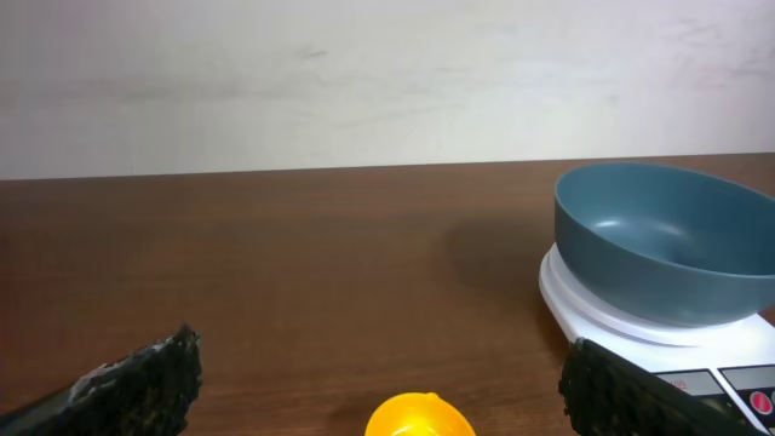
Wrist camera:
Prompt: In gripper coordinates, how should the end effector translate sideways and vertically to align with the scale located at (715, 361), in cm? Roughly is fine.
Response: The alignment correction needed for the scale located at (715, 361) in the gripper's own frame is 23 cm to the right and 14 cm down.

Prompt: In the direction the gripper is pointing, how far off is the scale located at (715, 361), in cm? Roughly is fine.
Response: 13 cm ahead.

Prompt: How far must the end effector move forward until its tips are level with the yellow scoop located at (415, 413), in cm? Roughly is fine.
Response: Roughly 9 cm.

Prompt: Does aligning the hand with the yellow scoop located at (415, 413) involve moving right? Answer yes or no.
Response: Yes

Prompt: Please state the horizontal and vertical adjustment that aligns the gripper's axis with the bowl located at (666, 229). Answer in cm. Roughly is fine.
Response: Aligning the claw with the bowl located at (666, 229) in the end effector's frame takes 26 cm to the right and 9 cm down.

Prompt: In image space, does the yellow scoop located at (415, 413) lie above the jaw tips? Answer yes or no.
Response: No.

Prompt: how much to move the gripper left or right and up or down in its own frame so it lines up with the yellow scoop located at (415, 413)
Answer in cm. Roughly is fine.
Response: Move the gripper 2 cm to the right and 13 cm down.

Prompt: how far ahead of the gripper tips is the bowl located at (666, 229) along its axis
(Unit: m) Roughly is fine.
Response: I'd say 0.25 m.

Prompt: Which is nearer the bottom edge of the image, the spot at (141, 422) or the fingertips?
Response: The spot at (141, 422) is nearer the bottom of the image than the fingertips.

